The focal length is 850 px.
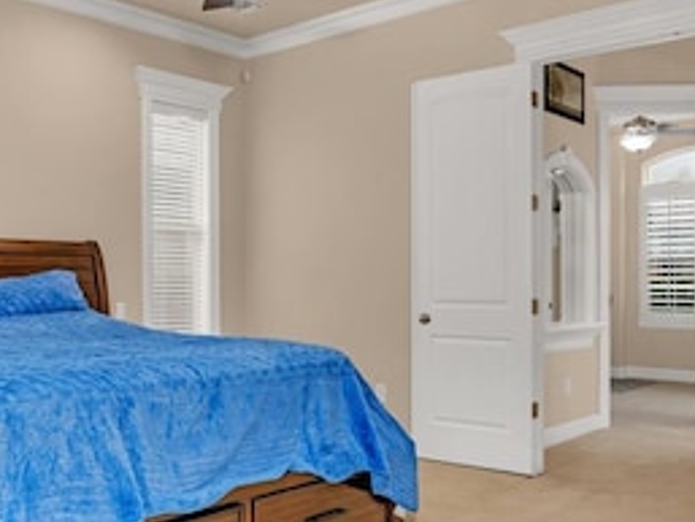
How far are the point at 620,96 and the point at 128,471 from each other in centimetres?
607

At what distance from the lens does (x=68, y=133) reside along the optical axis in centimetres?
523

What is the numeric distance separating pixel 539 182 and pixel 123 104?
8.75 ft

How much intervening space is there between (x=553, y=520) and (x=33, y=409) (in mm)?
2699

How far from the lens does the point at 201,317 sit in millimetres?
6141

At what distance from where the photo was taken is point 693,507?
451 centimetres

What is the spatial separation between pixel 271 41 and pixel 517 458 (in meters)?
3.38

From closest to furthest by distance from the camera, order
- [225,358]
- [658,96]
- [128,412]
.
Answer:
[128,412], [225,358], [658,96]

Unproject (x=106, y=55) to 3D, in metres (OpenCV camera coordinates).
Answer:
(-1.59, -1.34, 5.49)

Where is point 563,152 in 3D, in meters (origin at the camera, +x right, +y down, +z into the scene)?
(1.49, -0.75, 6.51)

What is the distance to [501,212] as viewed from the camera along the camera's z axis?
17.0 feet

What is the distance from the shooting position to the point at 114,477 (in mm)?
2450

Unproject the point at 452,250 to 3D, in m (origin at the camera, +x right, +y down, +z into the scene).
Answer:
(0.60, -0.05, 5.39)

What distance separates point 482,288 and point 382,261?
0.80 m

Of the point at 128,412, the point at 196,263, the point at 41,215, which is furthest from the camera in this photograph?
the point at 196,263

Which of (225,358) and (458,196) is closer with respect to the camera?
(225,358)

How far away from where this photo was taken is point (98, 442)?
2445mm

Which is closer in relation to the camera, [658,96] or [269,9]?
[269,9]

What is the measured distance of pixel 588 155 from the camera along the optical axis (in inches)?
274

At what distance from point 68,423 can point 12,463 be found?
225 millimetres

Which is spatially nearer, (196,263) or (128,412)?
(128,412)

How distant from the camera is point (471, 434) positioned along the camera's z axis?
524 cm

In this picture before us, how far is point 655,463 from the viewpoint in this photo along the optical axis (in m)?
5.60
